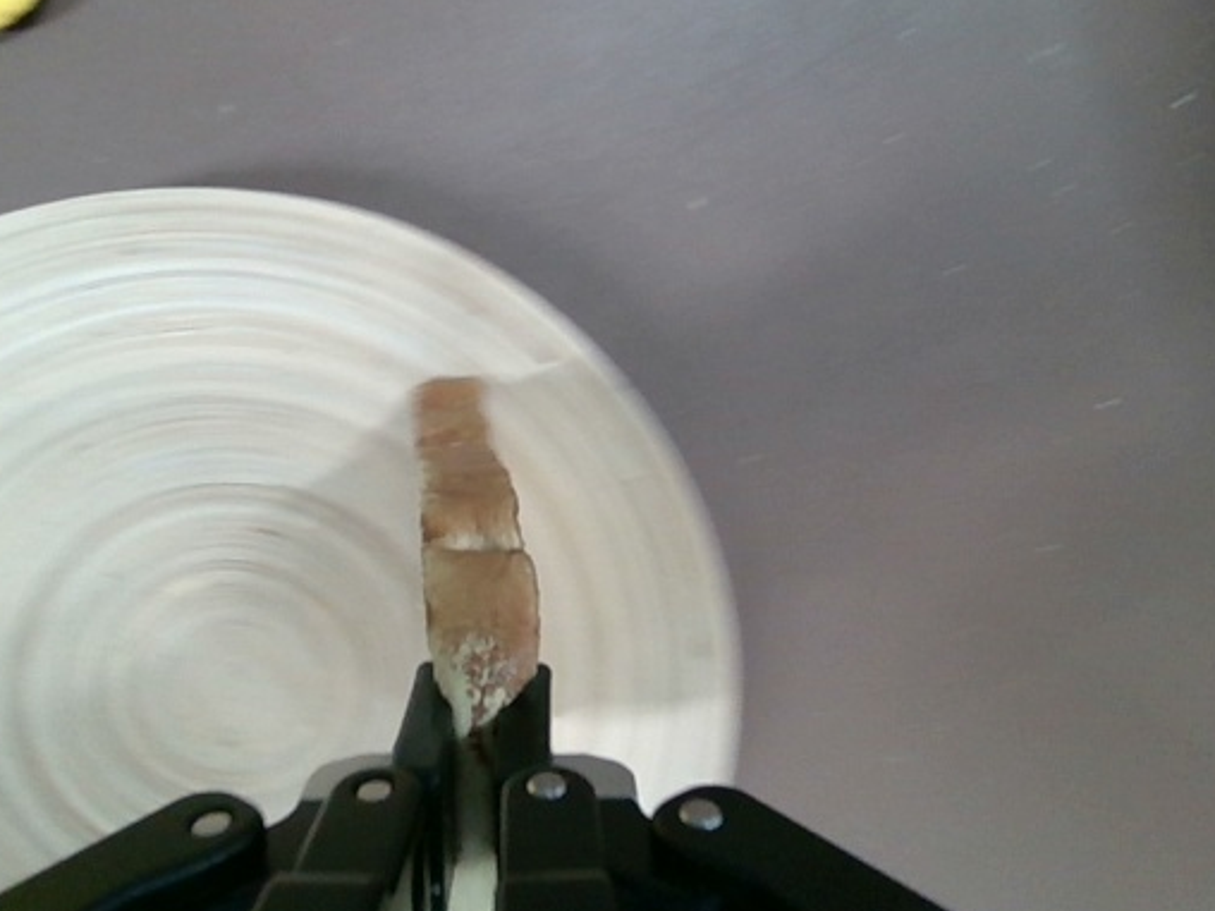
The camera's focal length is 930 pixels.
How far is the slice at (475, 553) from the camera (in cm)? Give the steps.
Real size ≈ 1.7 cm
Endpoints: (421, 558), (524, 550)
Size in the image = √((524 - 421)² + (558 - 550)²) = 103 px
Depth = focal length × real size / size in the image = 930 × 1.7 / 103 = 15.3 cm
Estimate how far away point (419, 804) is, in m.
0.12
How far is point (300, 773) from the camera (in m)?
0.29
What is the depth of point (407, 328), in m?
0.26
